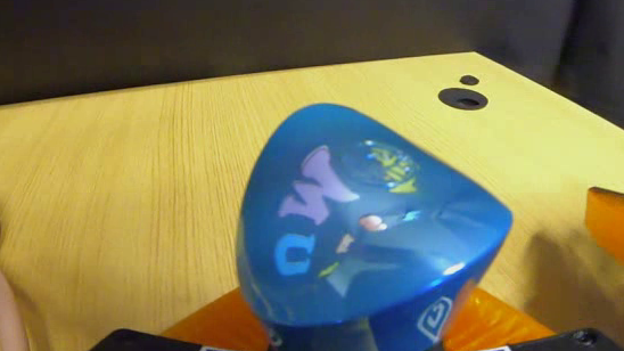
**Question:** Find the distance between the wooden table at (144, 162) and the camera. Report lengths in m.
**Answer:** 0.276 m.

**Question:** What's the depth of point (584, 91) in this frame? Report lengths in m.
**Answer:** 0.517 m.

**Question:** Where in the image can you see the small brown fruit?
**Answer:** I don't see the small brown fruit anywhere in the frame.

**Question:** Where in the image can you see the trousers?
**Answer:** This photo doesn't show any trousers.

